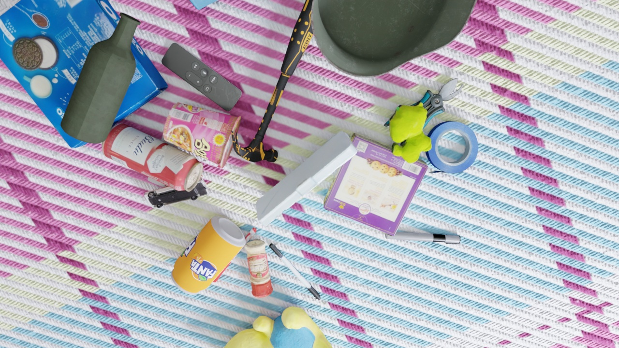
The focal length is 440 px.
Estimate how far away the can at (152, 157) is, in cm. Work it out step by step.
Edges: (107, 136), (200, 180)
Actual size parallel to the image plane ≈ 18.0 cm
Size in pixels = √((200 - 107)² + (180 - 136)²) = 103 px
Distance from the camera = focal length × actual size / size in pixels = 440 × 18.0 / 103 = 76.9 cm
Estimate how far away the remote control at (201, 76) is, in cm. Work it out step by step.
Edges: (166, 51), (236, 102)
Actual size parallel to the image plane ≈ 15.3 cm
Size in pixels = √((236 - 166)² + (102 - 51)²) = 87 px
Distance from the camera = focal length × actual size / size in pixels = 440 × 15.3 / 87 = 77.4 cm
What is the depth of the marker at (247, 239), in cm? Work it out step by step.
Edges: (256, 227), (213, 281)
Actual size parallel to the image plane ≈ 13.4 cm
Size in pixels = √((256 - 213)² + (281 - 227)²) = 69 px
Distance from the camera = focal length × actual size / size in pixels = 440 × 13.4 / 69 = 85.4 cm
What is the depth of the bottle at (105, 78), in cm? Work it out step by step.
Edges: (131, 16), (78, 140)
Actual size parallel to the image plane ≈ 21.2 cm
Size in pixels = √((131 - 78)² + (140 - 16)²) = 135 px
Distance from the camera = focal length × actual size / size in pixels = 440 × 21.2 / 135 = 69.1 cm
